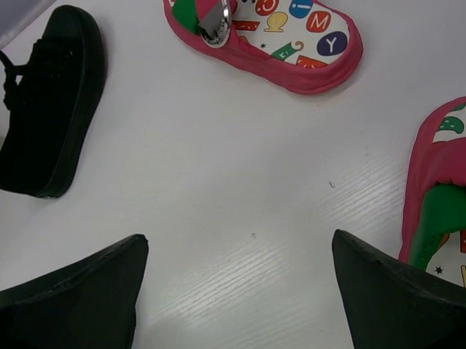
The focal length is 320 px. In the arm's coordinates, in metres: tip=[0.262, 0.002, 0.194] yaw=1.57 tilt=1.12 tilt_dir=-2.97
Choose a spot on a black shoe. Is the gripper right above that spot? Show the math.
Black shoe: pixel (55, 98)
Where the gripper would land: (306, 255)
Gap right in the image ≈ -0.280 m
Gap up in the image ≈ 0.189 m
Image right, in the arm's axes = (cos(yaw), sin(yaw)) = (cos(1.57), sin(1.57)) = (0.001, 1.000)
Image up, in the arm's axes = (-sin(yaw), cos(yaw)) = (-1.000, 0.001)
Move = gap right · image right + gap up · image up = -0.280 · (0.001, 1.000) + 0.189 · (-1.000, 0.001) = (-0.189, -0.280) m
New position = tip + move = (0.262, 0.002) + (-0.189, -0.280) = (0.073, -0.278) m
Length of the move = √((-0.189)² + (-0.280)²) = 0.338 m
Lined up (within 0.02 m)? 0.338 ≥ 0.02, so no
